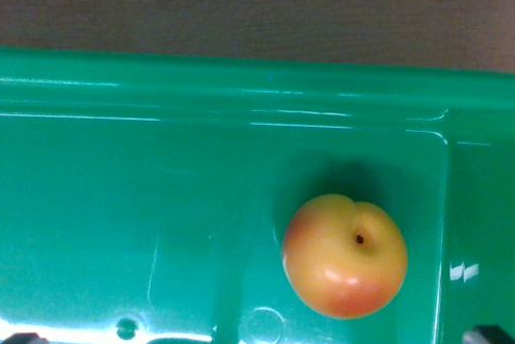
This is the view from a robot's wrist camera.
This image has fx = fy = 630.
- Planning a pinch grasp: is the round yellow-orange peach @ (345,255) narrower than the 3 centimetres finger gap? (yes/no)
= No
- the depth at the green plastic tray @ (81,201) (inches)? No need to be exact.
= 13
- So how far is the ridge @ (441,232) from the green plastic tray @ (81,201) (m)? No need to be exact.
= 0.20
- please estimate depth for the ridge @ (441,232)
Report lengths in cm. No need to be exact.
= 36
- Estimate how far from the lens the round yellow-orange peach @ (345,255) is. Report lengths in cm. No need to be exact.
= 30
